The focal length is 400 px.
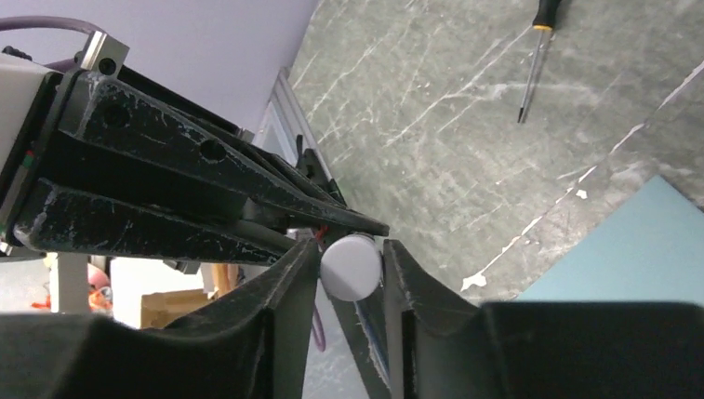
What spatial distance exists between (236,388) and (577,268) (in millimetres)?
308

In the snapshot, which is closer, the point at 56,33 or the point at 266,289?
the point at 266,289

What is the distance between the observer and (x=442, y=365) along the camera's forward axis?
0.165 feet

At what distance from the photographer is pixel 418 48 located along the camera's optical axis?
45.0 cm

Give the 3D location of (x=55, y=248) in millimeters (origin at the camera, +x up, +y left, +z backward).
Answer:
(-15, 93, -129)

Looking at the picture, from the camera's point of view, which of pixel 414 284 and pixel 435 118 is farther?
pixel 435 118

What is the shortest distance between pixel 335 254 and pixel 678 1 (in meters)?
0.28

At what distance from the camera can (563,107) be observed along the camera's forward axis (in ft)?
1.02

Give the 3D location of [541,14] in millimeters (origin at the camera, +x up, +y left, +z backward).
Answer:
(146, -150, -310)

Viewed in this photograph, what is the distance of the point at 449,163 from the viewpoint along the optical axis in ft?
1.36

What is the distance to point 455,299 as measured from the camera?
86 millimetres

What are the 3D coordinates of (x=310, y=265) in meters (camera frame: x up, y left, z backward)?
(-0.022, 0.014, -0.137)

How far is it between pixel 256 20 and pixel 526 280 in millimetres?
570

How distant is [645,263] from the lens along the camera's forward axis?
26.3cm

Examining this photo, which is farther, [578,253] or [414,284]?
[578,253]

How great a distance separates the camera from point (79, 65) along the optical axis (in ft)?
0.47

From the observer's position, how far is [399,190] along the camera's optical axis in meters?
0.48

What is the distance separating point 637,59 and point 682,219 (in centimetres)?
11.2

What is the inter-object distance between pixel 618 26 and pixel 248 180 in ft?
0.93

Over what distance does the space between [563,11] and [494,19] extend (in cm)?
6.9

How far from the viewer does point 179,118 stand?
0.474ft

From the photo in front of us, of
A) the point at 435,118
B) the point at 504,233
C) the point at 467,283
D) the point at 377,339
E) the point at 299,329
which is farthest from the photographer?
the point at 377,339

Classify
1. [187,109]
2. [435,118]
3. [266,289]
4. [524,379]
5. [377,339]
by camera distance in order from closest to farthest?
[524,379] → [266,289] → [187,109] → [435,118] → [377,339]
